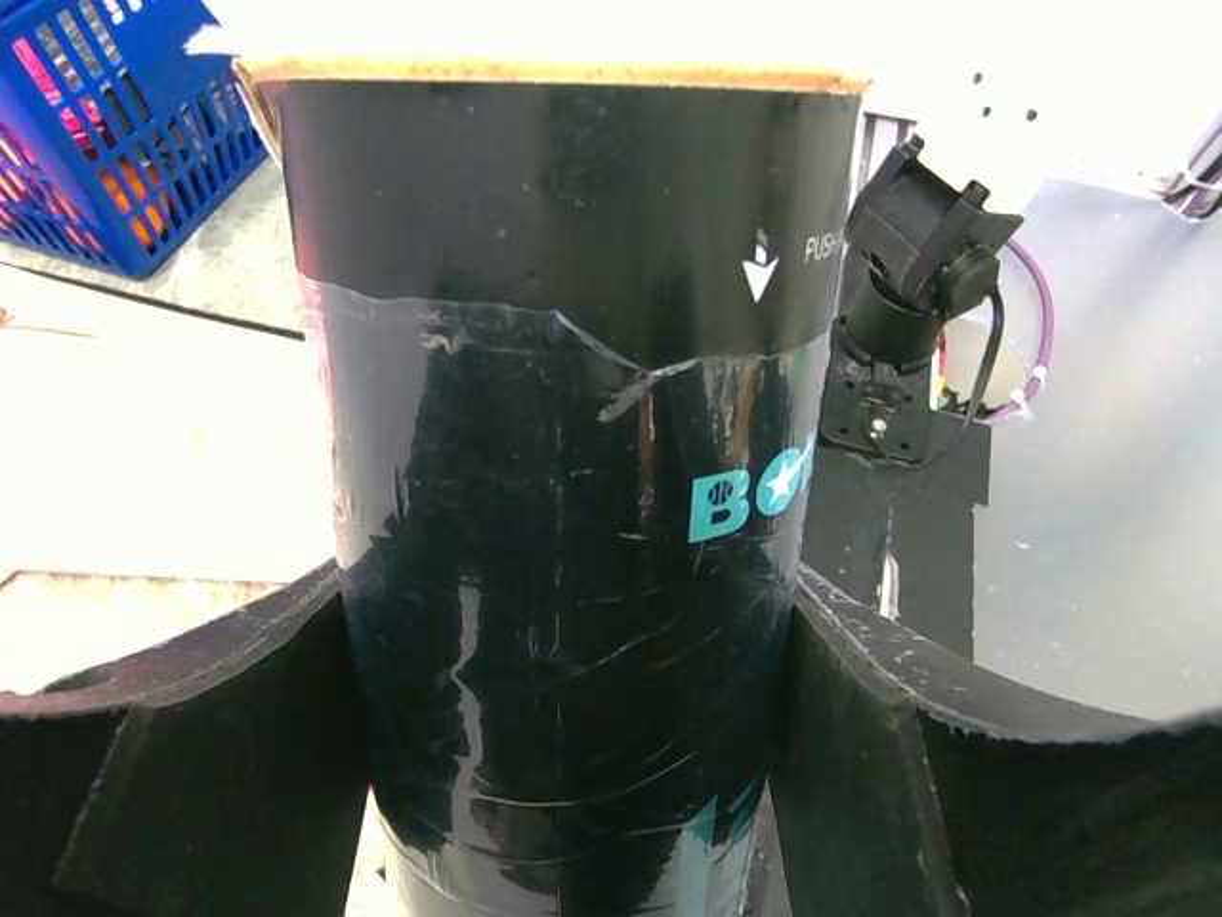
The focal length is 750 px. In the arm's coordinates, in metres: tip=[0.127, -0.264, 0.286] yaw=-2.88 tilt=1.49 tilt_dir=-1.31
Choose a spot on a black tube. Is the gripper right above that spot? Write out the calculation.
Black tube: at (575, 409)
Going straight down, the gripper lands at: (579, 804)
Error right in the image ≈ 0.001 m
Error up in the image ≈ -0.027 m, after correcting for the viewing angle (in raw pixels, the point is above the landing spot)
Image right, in the arm's axes = (cos(yaw), sin(yaw)) = (cos(-2.88), sin(-2.88)) = (-0.966, -0.259)
Image up, in the arm's axes = (-sin(yaw), cos(yaw)) = (0.259, -0.966)
Move = error right · image right + error up · image up = 0.001 · (-0.966, -0.259) + (-0.027) · (0.259, -0.966) = (-0.008, 0.026) m
Target = tip + move = (0.127, -0.264) + (-0.008, 0.026) = (0.119, -0.238) m
Length of the move = √((-0.008)² + 0.026²) = 0.027 m
Lined up (within 0.02 m)? 0.027 ≥ 0.02, so no
